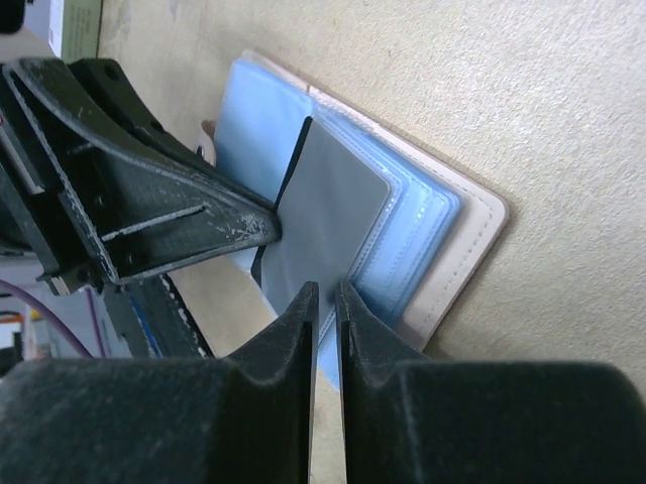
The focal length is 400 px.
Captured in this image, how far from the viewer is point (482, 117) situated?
0.118 m

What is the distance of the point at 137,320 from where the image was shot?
35.8cm

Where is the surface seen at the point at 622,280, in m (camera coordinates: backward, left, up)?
(-0.095, -0.071, -0.008)

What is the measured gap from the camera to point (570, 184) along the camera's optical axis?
0.102 meters

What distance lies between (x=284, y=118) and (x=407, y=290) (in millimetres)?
94

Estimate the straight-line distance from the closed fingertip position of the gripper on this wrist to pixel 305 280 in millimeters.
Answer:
20

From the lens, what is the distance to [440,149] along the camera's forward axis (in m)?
0.129

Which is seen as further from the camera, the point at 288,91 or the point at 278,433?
the point at 288,91

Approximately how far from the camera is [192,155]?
0.188 meters

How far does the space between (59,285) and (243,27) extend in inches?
6.19

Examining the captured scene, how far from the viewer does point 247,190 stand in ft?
0.601

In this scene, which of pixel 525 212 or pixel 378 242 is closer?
pixel 525 212

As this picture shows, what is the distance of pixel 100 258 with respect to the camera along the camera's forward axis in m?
0.179

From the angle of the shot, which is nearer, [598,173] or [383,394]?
[383,394]

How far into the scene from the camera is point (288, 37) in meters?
0.183

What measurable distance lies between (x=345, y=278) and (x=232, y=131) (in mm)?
104

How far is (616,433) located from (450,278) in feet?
0.314

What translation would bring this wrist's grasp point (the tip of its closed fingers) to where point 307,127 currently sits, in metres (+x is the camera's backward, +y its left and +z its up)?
(-0.012, 0.008, 0.065)

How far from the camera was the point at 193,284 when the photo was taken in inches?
10.98

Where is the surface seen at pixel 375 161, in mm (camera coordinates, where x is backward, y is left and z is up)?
(-134, -16, 29)

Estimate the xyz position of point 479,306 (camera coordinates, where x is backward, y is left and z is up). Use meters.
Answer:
(-0.122, -0.046, -0.018)

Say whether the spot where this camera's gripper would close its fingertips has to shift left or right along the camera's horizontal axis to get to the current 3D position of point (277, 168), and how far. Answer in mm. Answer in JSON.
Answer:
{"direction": "left", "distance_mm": 22}

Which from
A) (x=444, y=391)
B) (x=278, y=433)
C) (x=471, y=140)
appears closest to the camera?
(x=444, y=391)

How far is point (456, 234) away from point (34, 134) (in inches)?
6.72

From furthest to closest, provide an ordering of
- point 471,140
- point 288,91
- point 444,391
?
point 288,91 > point 471,140 > point 444,391

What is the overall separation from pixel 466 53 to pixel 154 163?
12.6 cm

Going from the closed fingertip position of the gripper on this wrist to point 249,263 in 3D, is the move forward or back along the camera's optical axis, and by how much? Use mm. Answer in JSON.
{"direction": "forward", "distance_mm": 52}
